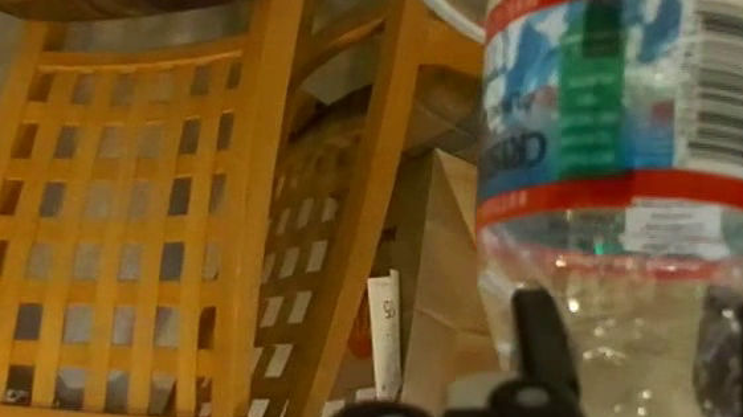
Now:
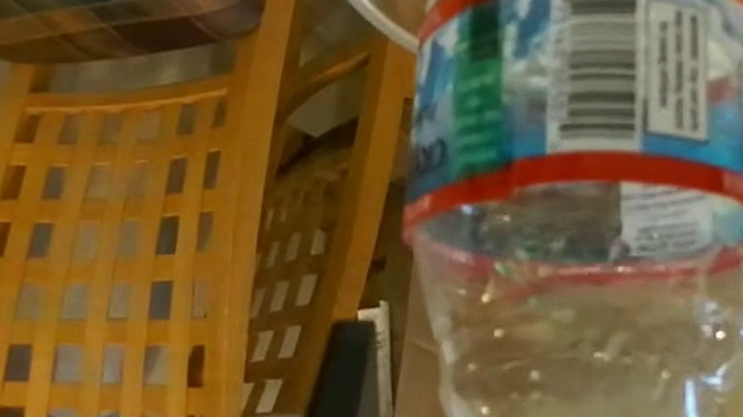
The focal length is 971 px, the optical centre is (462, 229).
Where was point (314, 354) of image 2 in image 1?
[327, 320]
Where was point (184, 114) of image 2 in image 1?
[198, 75]
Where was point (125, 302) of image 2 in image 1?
[136, 263]
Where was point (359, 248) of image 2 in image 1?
[370, 216]
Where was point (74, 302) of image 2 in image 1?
[85, 262]
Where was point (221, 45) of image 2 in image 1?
[236, 6]
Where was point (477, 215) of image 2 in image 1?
moved
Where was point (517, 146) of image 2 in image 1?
moved
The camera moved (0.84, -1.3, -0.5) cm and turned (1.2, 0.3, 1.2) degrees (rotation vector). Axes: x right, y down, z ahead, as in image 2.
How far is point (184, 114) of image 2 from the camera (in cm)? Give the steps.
Match in image 1: (198, 75)
Lens distortion: small
With the camera's turn undone = (198, 75) rotated by (-1.2, -0.3, -1.2) degrees = (190, 101)
Parallax in y = 101 - 114 = -13 px
Pixels from centre = 101 - 229 = -128 px
Depth = (focal length × move down - pixels from centre × move ahead) / parallax = (971 × (-1.3) - (-128) × (-0.5)) / (-13) = (-1262.3 - 64) / (-13) = -1326.3 / (-13) = 102.0 cm
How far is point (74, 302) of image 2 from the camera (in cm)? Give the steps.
Match in image 1: (85, 262)
Lens distortion: small
With the camera's turn undone = (85, 262) rotated by (-1.2, -0.3, -1.2) degrees = (80, 290)
Parallax in y = 290 - 302 = -12 px
Pixels from centre = 290 - 229 = 61 px
Depth = (focal length × move down - pixels from centre × move ahead) / parallax = (971 × (-1.3) - 61 × (-0.5)) / (-12) = (-1262.3 - (-30.5)) / (-12) = -1231.8 / (-12) = 102.6 cm
